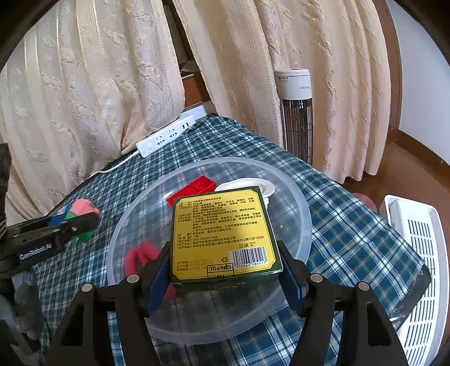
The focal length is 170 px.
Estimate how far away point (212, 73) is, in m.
0.445
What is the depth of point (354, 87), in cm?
57.9
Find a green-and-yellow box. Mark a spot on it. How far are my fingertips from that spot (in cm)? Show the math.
Where the fingertips would meet: pixel (227, 245), depth ≈ 12.9 cm
Green-and-yellow box: pixel (225, 234), depth ≈ 10.3 cm
Ahead = object depth - fingertip depth = 10.3 - 12.9 = -2.6 cm
Right of the fingertips ≈ -0.2 cm
Down from the fingertips ≈ -1.5 cm
Straight-line distance = √(ahead² + right² + down²) = √((-2.6)² + (-0.2)² + (-1.5)²) = 3.0 cm
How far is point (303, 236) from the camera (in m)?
0.125
